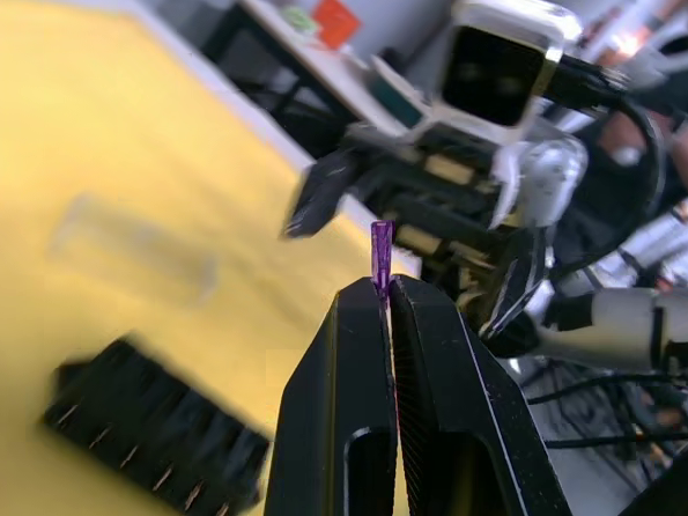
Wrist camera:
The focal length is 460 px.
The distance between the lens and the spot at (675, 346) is 33 centimetres.
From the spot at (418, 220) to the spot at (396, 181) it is 2 centimetres.
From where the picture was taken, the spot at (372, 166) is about 22 centimetres away.
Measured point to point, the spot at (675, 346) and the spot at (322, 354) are 36 centimetres apart.
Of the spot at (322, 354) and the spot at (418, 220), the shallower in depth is the spot at (322, 354).
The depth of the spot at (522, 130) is 20 centimetres.
